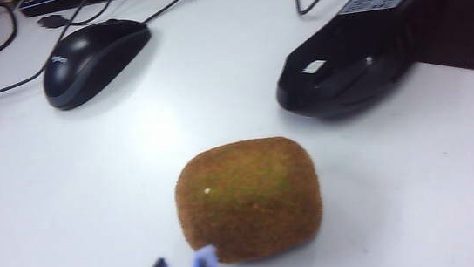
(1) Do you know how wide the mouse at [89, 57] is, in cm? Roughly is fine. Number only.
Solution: 5
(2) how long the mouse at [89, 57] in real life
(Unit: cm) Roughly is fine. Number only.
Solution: 10
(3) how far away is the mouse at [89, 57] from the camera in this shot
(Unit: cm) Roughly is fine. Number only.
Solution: 33
